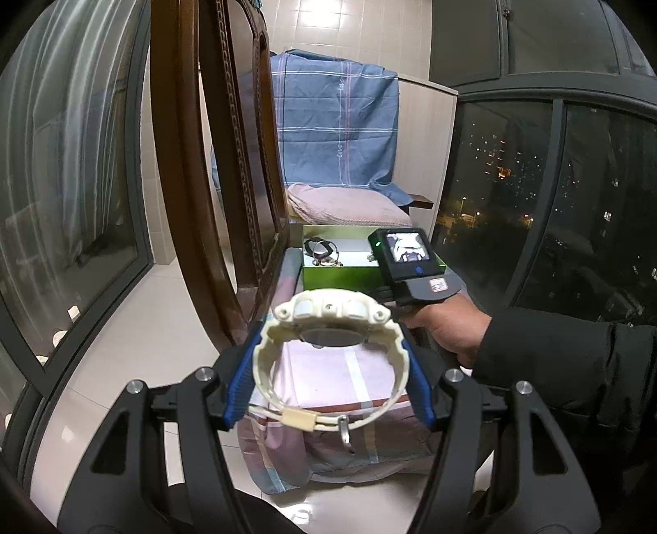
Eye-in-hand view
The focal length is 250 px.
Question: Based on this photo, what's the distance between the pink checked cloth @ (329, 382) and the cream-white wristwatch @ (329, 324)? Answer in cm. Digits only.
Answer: 24.7

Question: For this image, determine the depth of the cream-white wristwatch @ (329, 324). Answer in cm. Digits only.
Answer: 9.3

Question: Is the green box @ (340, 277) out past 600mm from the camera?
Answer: no

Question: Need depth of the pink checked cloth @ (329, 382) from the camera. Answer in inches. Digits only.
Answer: 11.8

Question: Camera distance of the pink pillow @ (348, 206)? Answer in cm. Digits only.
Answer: 73.8

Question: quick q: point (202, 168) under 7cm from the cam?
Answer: no

